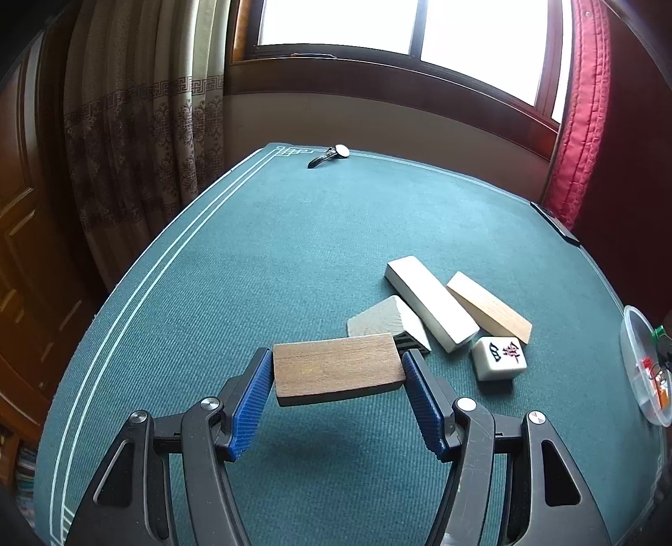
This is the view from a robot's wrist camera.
closer one (the spot at [407, 282], the spot at [397, 150]): the spot at [407, 282]
closer one (the spot at [433, 290], the spot at [372, 124]): the spot at [433, 290]
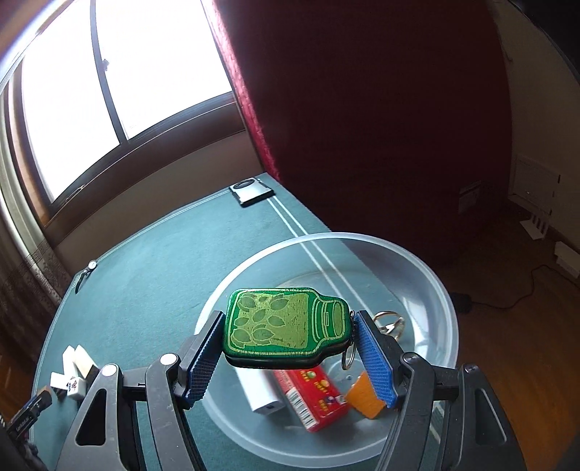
closer one (the spot at [385, 370], the spot at [480, 244]): the spot at [385, 370]
closer one (the spot at [328, 243], the spot at [158, 176]): the spot at [328, 243]
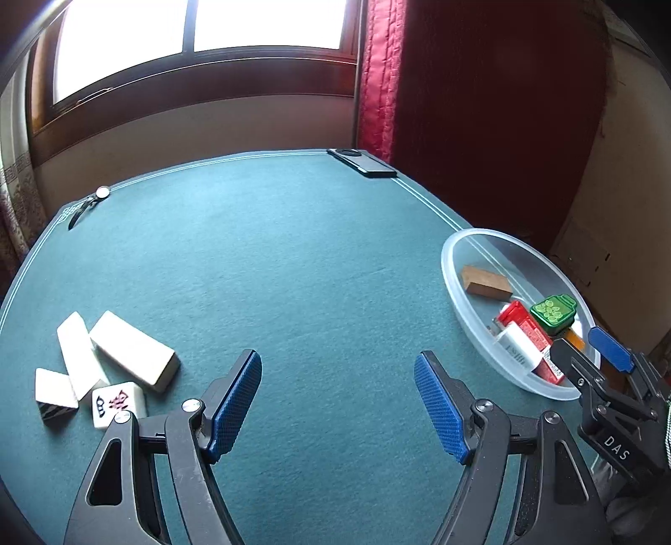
closer one (the spot at [451, 364], the spot at [266, 421]): the spot at [266, 421]
closer one (the spot at [382, 90], the spot at [280, 195]): the spot at [280, 195]
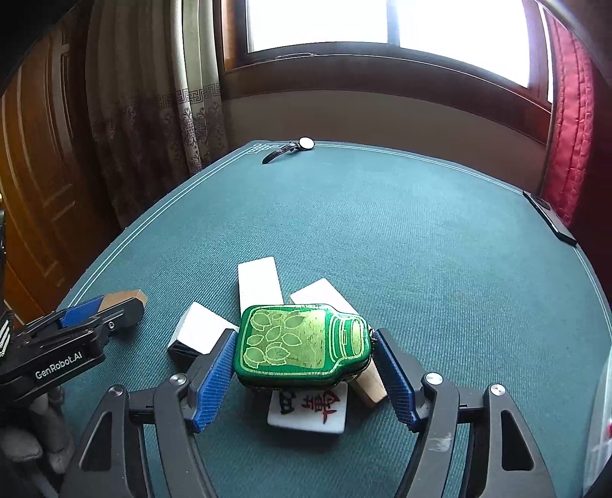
closer one (the spot at [251, 243], the spot at [265, 106]): the spot at [251, 243]
closer one (the spot at [189, 163], the spot at [337, 196]): the spot at [337, 196]
